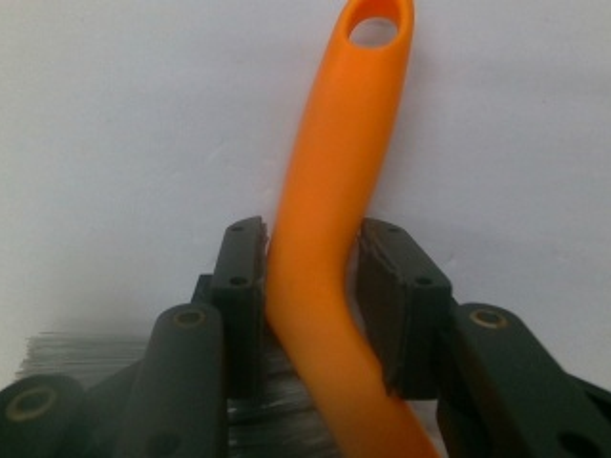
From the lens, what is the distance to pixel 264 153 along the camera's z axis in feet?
0.404

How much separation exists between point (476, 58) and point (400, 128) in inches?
1.48

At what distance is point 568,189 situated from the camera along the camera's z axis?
0.119 meters

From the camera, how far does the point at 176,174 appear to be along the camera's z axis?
120 mm

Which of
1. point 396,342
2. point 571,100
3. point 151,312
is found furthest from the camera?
point 571,100

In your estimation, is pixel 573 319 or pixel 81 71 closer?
pixel 573 319

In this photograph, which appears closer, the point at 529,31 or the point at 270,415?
the point at 270,415

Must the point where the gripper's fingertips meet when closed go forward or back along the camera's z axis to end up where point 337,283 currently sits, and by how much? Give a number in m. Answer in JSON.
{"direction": "back", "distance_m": 0.026}

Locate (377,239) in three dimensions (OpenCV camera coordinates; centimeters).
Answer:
(1.5, 0.2, 8.8)

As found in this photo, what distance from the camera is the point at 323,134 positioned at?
92 millimetres

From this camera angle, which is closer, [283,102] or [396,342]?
[396,342]

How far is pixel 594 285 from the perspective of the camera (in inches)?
4.28

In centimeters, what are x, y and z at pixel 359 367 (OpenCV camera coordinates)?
(1.0, 2.6, 7.9)

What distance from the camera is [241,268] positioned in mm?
77

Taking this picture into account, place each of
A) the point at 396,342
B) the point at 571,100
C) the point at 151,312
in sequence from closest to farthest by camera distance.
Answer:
the point at 396,342 < the point at 151,312 < the point at 571,100

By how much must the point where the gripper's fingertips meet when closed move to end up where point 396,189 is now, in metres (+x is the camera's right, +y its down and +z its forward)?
(0.025, -0.017, 0.006)

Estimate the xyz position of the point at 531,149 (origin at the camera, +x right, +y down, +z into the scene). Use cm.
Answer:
(6.5, -2.3, 12.4)

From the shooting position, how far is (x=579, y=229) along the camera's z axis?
0.375 ft

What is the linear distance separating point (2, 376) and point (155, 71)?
101 millimetres

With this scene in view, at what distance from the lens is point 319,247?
0.087 meters

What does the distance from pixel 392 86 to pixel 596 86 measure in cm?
7.8

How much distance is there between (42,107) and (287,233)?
0.101 meters

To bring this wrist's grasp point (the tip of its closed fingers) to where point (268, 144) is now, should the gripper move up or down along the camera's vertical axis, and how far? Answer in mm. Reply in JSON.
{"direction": "up", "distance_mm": 32}

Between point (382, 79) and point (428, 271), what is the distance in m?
0.046

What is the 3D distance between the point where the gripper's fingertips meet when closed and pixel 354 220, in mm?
25

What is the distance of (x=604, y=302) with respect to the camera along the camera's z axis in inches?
4.21

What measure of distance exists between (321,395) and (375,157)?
0.051 m
